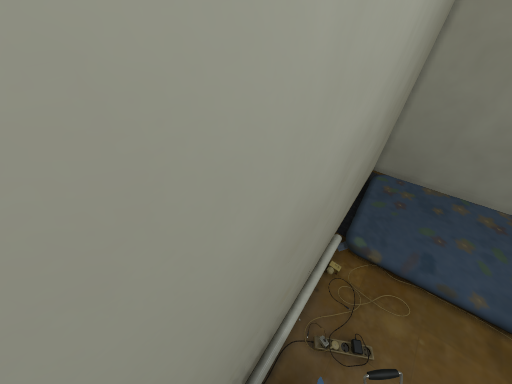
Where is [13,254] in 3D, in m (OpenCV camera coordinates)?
(-0.085, 0.022, 0.071)

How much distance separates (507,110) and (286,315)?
1.805 metres

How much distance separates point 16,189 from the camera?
2.53 inches

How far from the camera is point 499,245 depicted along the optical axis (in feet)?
4.135

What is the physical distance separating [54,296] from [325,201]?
21.08 inches

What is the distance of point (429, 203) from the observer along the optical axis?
4.976 ft

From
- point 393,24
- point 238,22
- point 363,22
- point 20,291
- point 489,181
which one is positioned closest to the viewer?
point 20,291

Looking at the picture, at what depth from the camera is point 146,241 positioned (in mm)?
115

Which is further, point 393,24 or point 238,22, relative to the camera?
point 393,24

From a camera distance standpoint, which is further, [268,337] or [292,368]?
[292,368]

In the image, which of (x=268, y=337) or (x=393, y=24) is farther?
(x=268, y=337)

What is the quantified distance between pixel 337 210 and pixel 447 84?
126.2 cm

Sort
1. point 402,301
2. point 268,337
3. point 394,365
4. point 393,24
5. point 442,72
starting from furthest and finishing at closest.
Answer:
point 442,72, point 402,301, point 394,365, point 268,337, point 393,24

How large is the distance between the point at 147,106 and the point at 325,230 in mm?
876

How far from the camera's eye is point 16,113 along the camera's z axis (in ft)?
0.189

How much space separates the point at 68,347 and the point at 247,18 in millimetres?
195

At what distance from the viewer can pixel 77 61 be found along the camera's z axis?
63 millimetres

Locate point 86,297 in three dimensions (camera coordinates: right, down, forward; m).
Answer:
(-0.085, 0.053, 0.100)

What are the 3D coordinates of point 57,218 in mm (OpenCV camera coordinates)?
(-76, 10, 76)

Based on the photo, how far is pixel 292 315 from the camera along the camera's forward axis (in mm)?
1064

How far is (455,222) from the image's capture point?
4.572 ft

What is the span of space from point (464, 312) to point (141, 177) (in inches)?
66.60

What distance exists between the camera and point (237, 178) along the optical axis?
0.529ft
